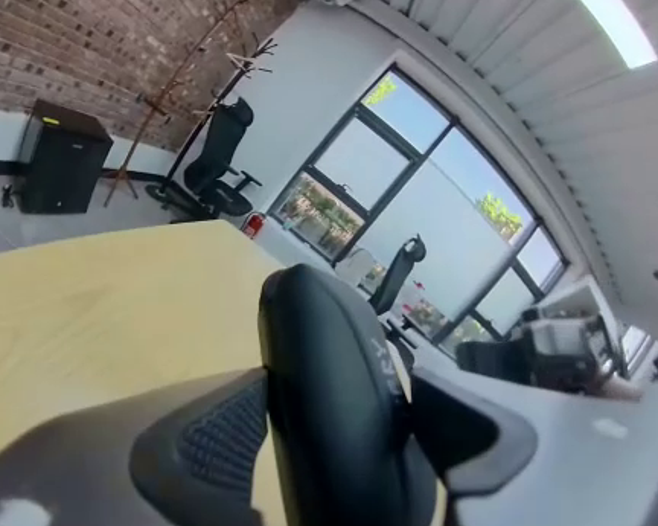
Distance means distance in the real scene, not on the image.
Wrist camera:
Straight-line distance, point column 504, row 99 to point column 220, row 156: 2.64 metres.
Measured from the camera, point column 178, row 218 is 1.73 metres away.
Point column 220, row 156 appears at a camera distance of 1.64 metres.
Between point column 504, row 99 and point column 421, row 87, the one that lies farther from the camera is point column 421, row 87.
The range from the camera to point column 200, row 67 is 1.40 metres.
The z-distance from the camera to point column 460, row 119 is 1.93 metres.
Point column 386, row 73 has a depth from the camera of 1.91 metres.
